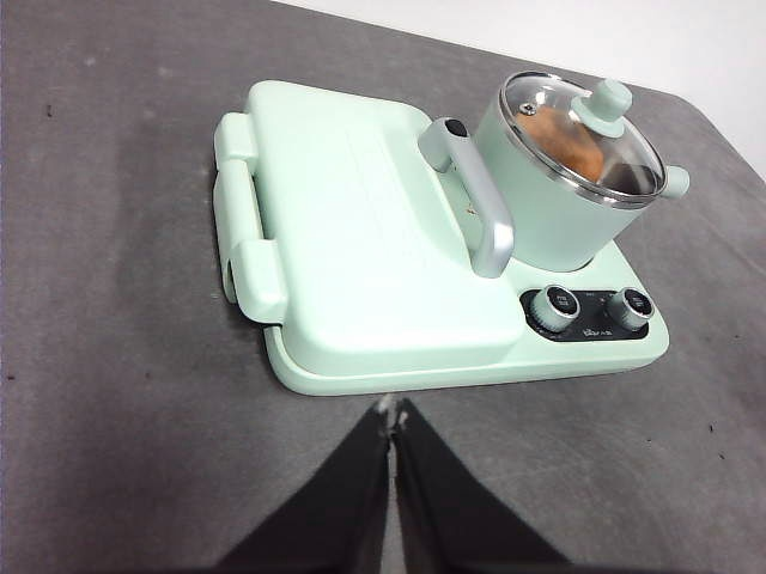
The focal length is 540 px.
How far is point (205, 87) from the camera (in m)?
0.536
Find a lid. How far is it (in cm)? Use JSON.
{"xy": [572, 128], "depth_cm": 44.0}
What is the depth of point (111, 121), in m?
0.462
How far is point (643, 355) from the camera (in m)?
0.448
